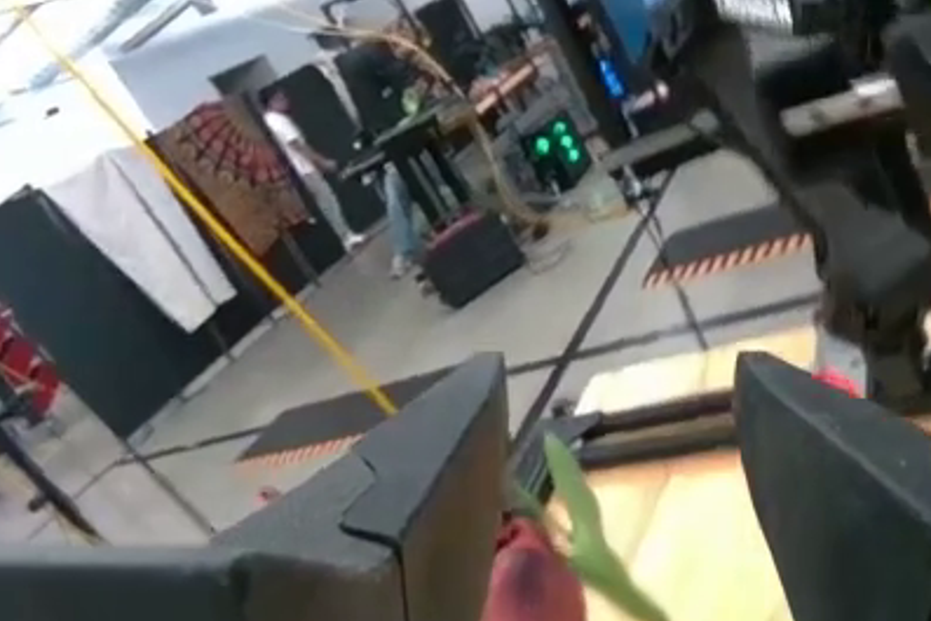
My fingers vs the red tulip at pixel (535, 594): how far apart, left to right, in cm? 1.6cm left
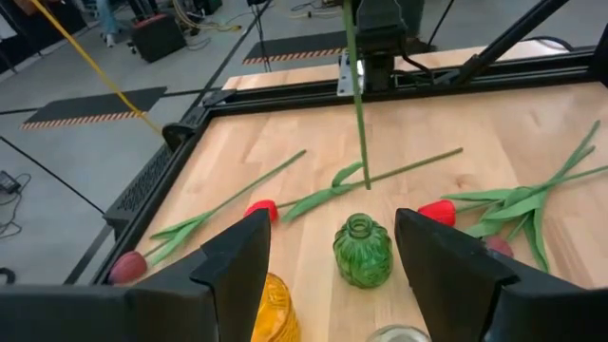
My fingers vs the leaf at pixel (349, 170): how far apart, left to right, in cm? 4.9cm right
